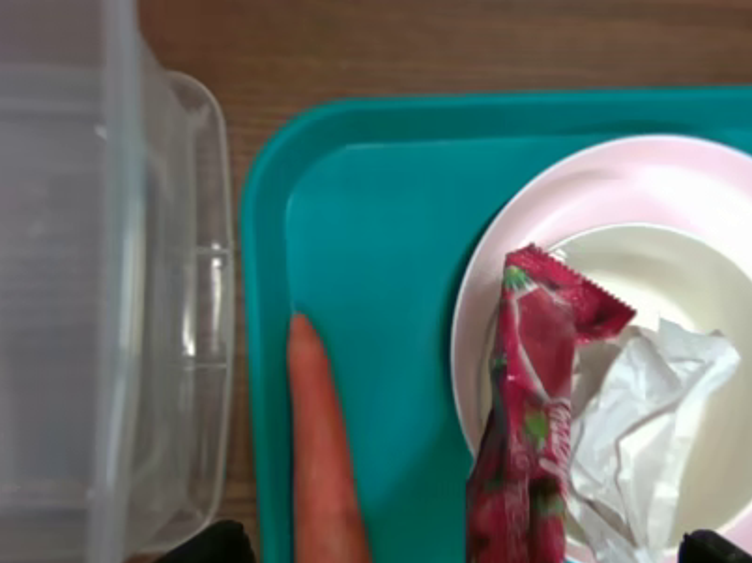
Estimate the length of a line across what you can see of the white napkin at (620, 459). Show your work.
Actual size ~ 7.7 cm
Edges: (588, 544), (671, 324)
Size in pixels = sqrt((671 - 588)**2 + (544 - 324)**2) = 235 px
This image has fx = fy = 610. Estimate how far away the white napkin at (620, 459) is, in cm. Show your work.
Distance from the camera = focal length * actual size / size in pixels = 610 * 7.7 / 235 = 20.0 cm
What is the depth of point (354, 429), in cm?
25.2
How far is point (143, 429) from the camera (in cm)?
23.8
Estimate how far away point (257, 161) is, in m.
0.24
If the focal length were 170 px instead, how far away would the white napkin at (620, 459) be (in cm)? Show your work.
Distance from the camera = focal length * actual size / size in pixels = 170 * 7.7 / 235 = 5.6 cm
